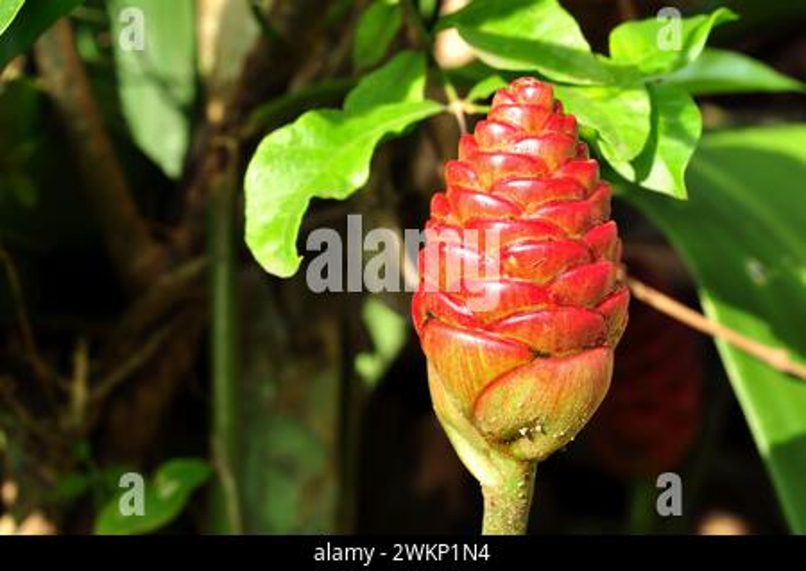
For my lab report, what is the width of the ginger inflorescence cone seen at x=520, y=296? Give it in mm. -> The ginger inflorescence cone seen at x=520, y=296: about 49 millimeters.
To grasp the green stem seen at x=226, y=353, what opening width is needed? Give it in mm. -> I'd put it at 9 millimeters.
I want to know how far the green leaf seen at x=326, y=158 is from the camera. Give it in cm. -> Roughly 52.3 centimeters.
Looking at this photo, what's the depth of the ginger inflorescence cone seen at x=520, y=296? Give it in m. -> 0.458 meters or so.
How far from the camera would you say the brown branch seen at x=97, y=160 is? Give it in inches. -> Somewhere near 26.8 inches.
